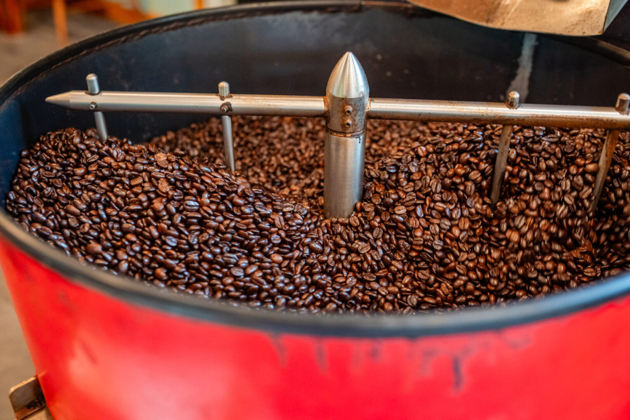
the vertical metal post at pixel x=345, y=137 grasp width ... 3.4 centimeters
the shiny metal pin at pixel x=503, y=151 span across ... 1.1 centimeters
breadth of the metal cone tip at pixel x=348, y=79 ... 3.9 centimeters
